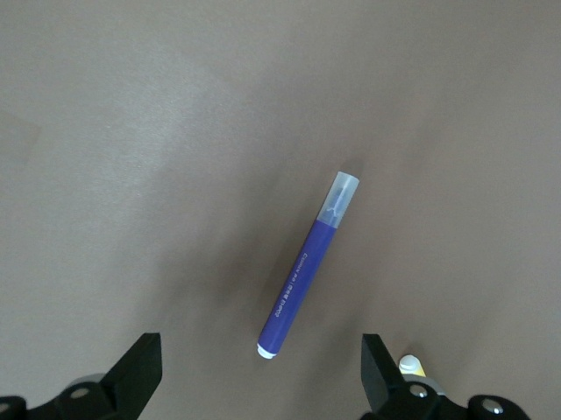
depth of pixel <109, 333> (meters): 0.210
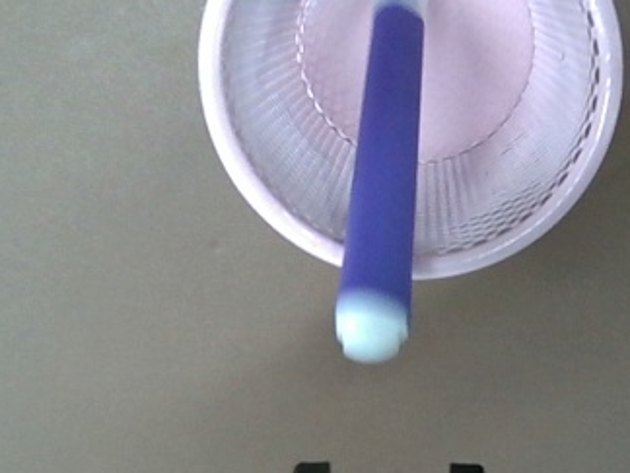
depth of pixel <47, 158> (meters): 0.281
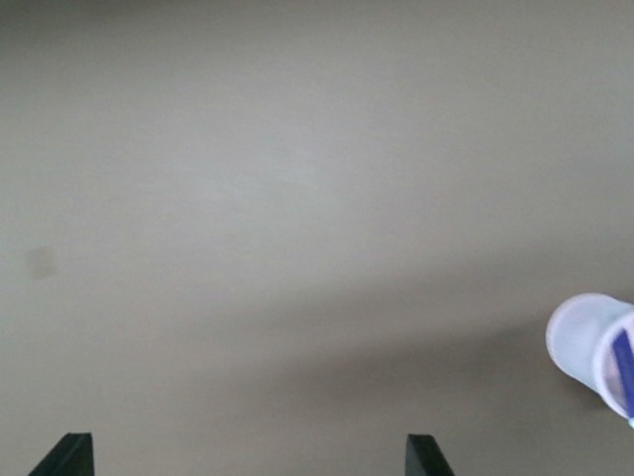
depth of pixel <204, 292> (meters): 0.505
